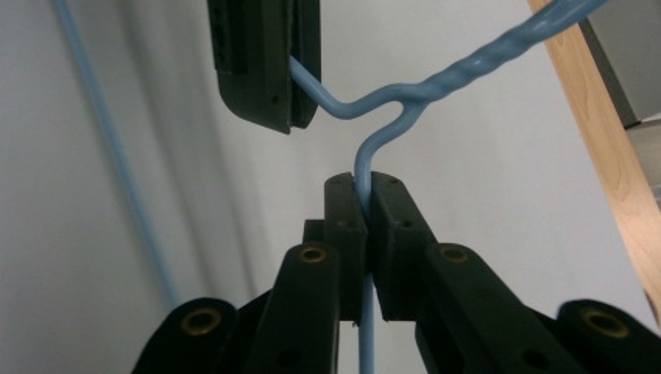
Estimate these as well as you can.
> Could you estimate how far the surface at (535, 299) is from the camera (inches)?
Maybe 8.8 in.
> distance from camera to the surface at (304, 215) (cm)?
It's 19.1 cm away.
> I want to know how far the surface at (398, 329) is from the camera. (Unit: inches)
I'd estimate 7.5 in.
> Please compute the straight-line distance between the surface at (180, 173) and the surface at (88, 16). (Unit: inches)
I'd say 4.0 in.
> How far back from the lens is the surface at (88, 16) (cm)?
The camera is 18.3 cm from the surface at (88, 16).
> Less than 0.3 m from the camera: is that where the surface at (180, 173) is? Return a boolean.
True
